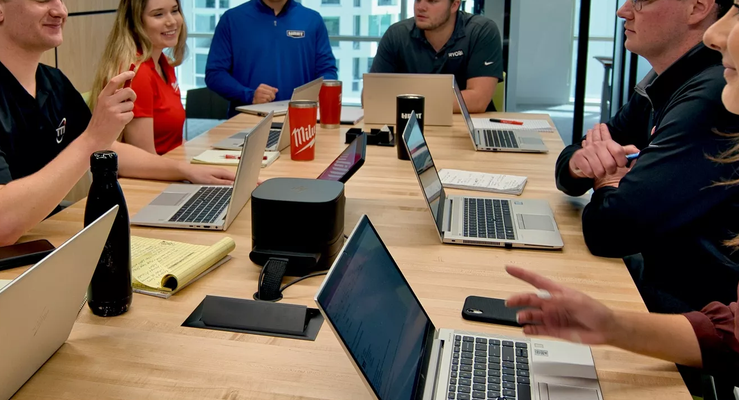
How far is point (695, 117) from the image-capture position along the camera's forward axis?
1921 millimetres

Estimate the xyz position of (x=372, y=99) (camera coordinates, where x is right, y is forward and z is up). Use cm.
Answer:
(1, 371, 43)

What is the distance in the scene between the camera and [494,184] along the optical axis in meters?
2.58

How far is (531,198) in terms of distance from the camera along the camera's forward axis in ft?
8.05

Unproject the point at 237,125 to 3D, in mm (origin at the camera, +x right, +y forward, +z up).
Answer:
(-566, 3620, 318)

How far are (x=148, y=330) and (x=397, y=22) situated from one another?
3392 mm

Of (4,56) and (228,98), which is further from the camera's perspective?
(228,98)

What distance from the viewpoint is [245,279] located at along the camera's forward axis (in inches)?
67.5

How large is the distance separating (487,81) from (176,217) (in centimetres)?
237

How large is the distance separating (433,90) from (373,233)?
249 cm

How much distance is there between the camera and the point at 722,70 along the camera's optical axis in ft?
6.65

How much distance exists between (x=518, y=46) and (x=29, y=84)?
4.24 m

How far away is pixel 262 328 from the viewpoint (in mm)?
1470

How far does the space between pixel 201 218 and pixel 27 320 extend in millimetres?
989

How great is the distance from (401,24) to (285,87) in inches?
29.7

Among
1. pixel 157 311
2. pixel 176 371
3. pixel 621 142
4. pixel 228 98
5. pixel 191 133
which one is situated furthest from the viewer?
pixel 191 133

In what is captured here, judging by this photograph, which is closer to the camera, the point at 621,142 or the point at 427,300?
the point at 427,300

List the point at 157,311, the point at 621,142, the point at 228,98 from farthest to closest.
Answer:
1. the point at 228,98
2. the point at 621,142
3. the point at 157,311

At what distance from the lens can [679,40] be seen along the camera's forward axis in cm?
224

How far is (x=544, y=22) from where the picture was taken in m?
5.98

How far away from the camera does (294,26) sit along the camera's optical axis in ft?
15.4

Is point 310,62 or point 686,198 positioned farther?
point 310,62

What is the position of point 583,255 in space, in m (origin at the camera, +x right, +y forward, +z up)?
(0.47, 1.97, -0.12)
